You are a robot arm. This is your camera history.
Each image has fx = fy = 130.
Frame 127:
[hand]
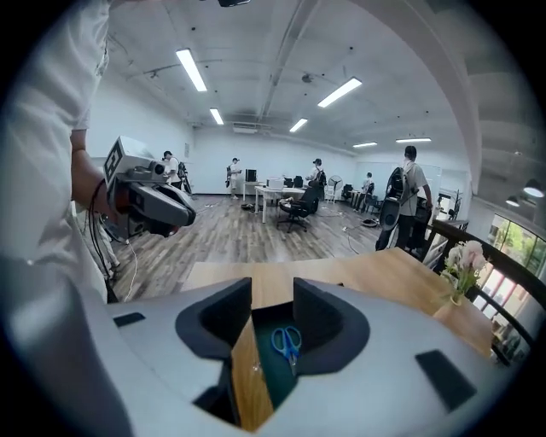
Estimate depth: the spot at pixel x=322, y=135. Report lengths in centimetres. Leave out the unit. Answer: 505
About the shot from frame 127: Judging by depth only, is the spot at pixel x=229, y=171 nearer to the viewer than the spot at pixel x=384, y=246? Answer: No
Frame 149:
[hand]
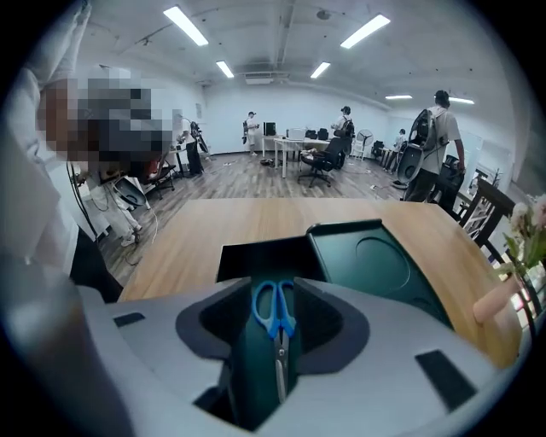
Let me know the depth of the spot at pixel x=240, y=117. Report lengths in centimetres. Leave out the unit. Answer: 421
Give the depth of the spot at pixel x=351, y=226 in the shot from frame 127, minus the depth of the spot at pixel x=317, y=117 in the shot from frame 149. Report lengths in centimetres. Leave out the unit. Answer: -99
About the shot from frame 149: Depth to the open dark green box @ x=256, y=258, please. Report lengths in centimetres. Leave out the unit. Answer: 19
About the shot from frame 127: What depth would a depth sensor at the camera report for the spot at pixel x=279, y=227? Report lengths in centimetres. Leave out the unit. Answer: 279
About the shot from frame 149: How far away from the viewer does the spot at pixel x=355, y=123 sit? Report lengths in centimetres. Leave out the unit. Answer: 406
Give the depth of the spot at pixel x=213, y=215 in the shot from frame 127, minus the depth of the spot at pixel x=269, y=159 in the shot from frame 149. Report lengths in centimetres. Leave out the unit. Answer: -51
